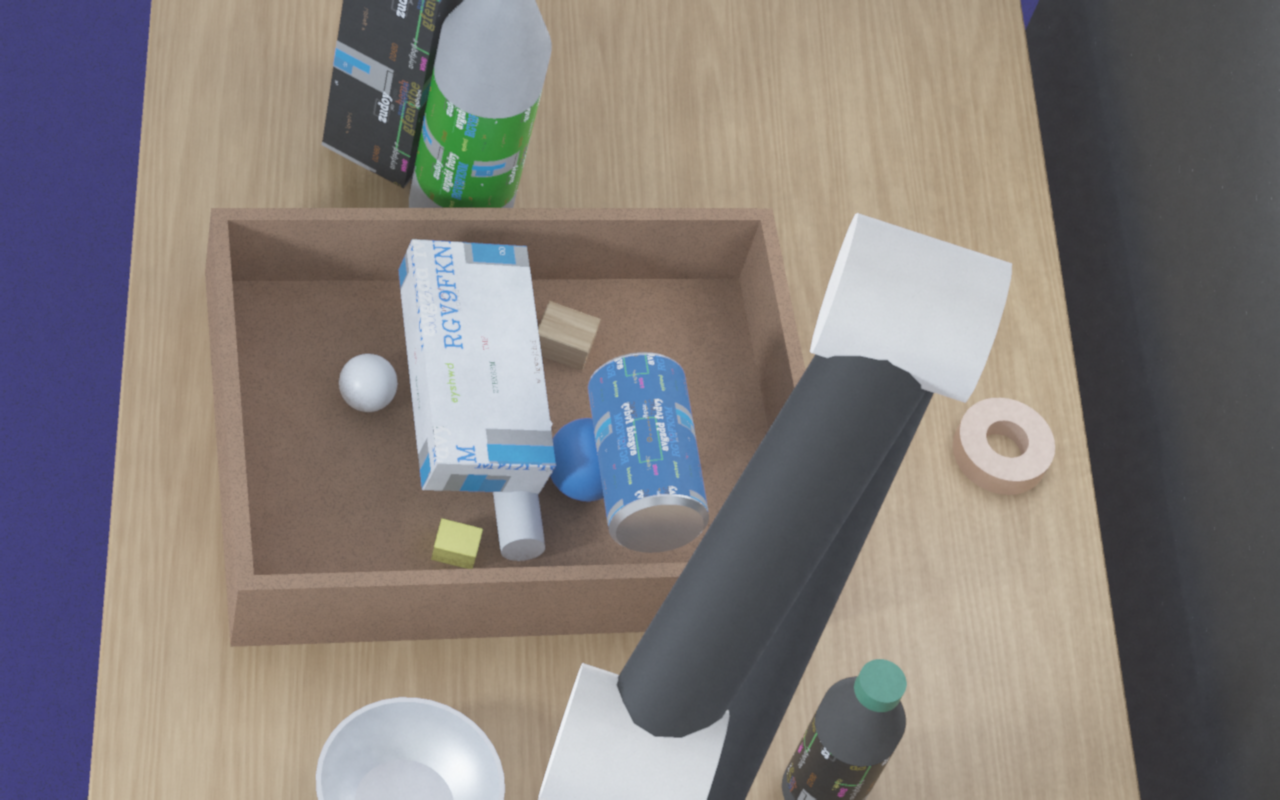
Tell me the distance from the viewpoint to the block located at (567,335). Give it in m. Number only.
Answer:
1.94
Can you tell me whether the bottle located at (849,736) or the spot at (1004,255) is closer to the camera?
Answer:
bottle located at (849,736)
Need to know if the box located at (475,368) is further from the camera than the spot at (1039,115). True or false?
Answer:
False
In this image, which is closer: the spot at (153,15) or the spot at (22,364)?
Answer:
spot at (153,15)
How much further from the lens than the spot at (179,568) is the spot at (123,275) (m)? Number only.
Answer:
0.90
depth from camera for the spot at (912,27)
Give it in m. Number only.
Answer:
2.21
